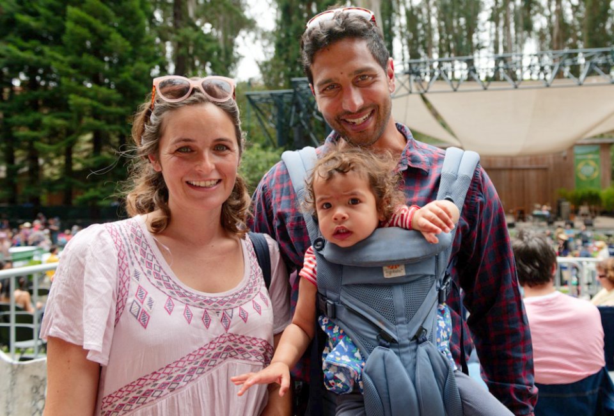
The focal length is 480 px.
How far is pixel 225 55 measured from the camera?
2520cm

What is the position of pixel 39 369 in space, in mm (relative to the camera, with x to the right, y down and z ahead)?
(-1362, 822, 2451)

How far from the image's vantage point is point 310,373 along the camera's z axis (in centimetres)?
153

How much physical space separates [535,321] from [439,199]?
1.82 m

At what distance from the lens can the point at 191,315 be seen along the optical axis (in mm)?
1379

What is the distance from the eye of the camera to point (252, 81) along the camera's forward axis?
27.9 m

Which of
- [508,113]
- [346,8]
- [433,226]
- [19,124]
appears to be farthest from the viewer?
[19,124]

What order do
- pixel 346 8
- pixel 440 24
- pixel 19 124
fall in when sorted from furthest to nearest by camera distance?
pixel 440 24 > pixel 19 124 > pixel 346 8

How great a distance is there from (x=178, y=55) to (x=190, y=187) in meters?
22.8

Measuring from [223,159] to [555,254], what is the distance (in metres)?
2.55

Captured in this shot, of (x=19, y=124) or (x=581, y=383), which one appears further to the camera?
(x=19, y=124)

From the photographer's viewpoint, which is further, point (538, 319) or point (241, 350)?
point (538, 319)

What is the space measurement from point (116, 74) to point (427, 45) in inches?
808

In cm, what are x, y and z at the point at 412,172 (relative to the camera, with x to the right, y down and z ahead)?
(36, -12, 164)

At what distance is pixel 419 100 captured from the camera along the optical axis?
46.3 ft

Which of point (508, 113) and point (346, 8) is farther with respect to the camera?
point (508, 113)

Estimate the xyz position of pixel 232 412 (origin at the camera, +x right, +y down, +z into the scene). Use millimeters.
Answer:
(-218, 598, 1409)

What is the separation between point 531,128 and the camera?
15867mm

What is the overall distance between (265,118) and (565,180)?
56.9ft

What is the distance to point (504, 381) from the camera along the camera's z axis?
168 centimetres

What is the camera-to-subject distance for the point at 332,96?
5.42 ft

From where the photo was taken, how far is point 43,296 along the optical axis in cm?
695

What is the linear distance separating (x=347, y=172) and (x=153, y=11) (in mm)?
25092
